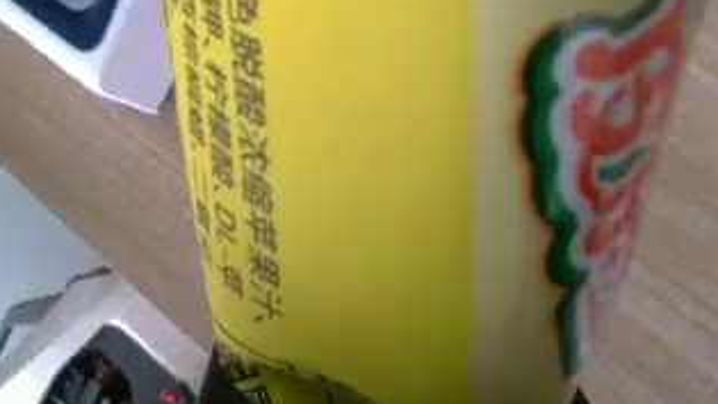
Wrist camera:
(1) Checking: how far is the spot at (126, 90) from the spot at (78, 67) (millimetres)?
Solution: Close to 22 millimetres.
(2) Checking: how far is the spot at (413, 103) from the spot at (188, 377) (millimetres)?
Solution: Close to 899 millimetres.
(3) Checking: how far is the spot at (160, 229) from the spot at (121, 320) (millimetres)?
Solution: Close to 653 millimetres.
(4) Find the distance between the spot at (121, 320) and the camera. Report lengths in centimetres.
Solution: 93.1 centimetres, roughly.
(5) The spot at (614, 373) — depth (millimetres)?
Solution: About 268 millimetres from the camera.
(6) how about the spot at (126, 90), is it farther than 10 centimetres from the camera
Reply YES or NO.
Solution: YES.
